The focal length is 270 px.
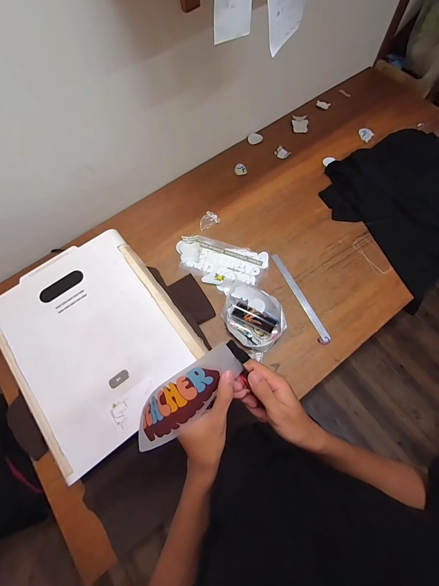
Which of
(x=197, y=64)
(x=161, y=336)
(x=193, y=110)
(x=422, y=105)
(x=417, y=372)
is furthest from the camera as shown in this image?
(x=417, y=372)

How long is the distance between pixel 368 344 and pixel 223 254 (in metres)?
1.189

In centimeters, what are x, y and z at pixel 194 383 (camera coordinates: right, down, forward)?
(-2.9, 10.4, 30.7)

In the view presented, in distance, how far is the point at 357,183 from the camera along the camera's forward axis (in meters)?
0.998

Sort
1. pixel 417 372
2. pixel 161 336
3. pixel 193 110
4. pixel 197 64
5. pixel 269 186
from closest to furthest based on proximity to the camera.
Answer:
pixel 161 336 < pixel 197 64 < pixel 193 110 < pixel 269 186 < pixel 417 372

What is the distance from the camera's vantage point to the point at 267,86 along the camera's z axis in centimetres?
87.9

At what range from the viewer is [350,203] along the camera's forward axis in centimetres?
103.4

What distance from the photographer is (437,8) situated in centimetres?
108.4

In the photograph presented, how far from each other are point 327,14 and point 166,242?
1197 mm

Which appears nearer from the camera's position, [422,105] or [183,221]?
[183,221]

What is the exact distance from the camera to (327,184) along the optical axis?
3.419 ft

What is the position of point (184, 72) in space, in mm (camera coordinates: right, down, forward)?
(-108, -680, 821)

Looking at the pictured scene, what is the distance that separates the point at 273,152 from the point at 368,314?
0.750 meters

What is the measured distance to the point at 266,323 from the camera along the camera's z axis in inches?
31.78

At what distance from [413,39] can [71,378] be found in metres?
1.870

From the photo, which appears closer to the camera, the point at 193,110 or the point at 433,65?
the point at 193,110

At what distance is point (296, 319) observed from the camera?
0.854m

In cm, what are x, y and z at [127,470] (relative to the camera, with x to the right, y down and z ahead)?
(-21.6, 41.5, 62.3)

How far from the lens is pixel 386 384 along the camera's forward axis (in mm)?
1533

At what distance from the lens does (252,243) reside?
948 mm

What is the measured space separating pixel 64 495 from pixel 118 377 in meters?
0.367

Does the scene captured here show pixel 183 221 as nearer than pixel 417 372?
Yes

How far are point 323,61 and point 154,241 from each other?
3.957 feet
